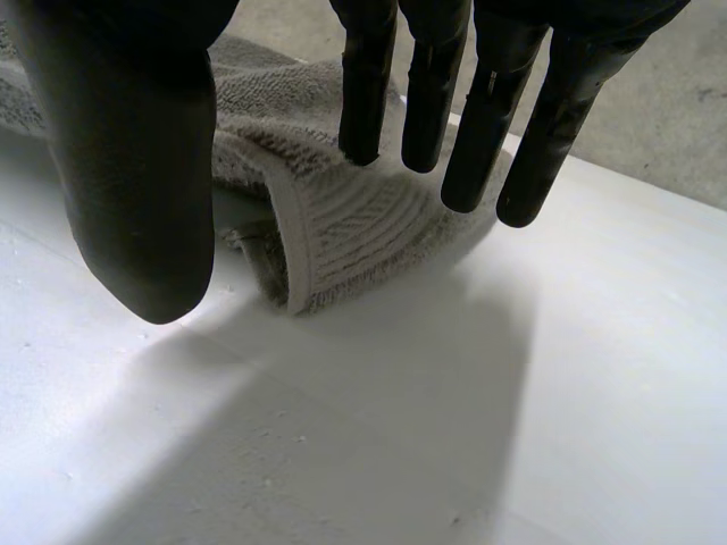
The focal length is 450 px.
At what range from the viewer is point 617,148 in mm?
542

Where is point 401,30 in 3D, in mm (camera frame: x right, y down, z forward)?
(55, -314, 585)

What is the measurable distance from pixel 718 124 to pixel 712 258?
170 millimetres

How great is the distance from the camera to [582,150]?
1.831 feet

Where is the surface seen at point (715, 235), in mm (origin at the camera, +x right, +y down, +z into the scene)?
(377, -35, 470)

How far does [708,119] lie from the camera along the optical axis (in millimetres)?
494

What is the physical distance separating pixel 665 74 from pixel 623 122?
0.061 metres

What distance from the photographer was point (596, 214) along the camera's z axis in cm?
45.7

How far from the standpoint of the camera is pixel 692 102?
19.47 inches

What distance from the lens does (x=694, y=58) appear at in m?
0.479

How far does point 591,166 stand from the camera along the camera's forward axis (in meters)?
0.544

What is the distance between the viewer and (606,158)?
55.1 centimetres

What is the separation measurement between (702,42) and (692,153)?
0.117 m

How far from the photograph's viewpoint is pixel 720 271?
0.418 metres

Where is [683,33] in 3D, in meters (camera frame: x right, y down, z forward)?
(0.346, -0.252, 0.475)

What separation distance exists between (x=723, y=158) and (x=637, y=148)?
86 millimetres
